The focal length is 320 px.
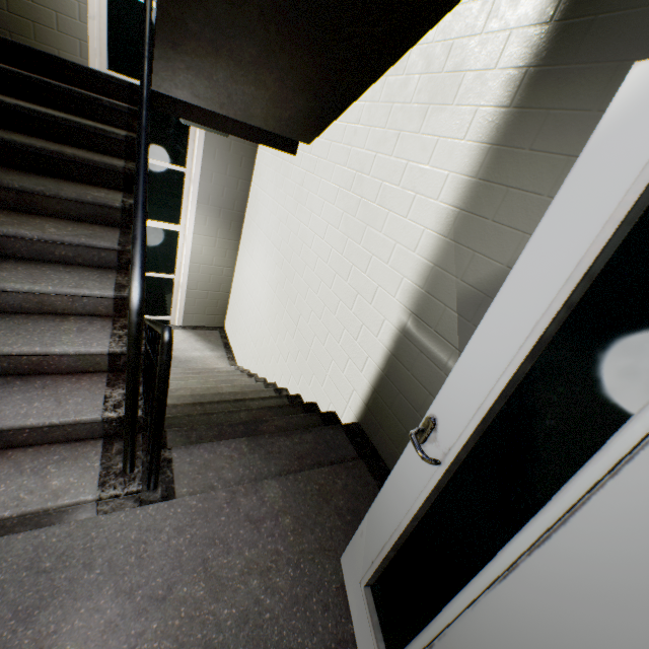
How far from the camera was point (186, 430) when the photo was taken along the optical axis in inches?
87.7

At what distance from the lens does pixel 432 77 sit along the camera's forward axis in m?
2.04

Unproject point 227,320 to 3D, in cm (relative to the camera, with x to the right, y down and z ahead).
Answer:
(-186, -7, 624)

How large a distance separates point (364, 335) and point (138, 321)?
1696 millimetres

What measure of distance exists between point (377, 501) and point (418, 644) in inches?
18.0

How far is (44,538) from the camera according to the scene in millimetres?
1357

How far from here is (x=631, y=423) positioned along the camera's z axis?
61 cm

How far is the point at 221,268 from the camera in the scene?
227 inches

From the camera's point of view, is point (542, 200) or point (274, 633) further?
point (542, 200)

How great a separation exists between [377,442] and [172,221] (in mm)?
4745

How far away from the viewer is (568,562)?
676 millimetres

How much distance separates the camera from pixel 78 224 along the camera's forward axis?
6.74 ft

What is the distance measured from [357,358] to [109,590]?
1900 mm

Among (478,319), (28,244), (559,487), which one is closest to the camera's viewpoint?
(559,487)

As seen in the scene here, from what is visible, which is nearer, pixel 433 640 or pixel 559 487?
pixel 559 487

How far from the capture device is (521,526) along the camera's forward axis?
31.8 inches

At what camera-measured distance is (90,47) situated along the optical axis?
3723 millimetres

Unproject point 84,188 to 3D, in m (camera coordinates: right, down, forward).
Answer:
(-1.60, -0.91, 2.16)

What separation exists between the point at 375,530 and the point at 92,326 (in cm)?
178

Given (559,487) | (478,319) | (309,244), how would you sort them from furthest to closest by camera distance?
(309,244)
(478,319)
(559,487)

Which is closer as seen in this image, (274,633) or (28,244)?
(274,633)

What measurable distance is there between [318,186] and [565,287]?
9.49 feet

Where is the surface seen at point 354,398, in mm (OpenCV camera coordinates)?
(242, 594, 2623)
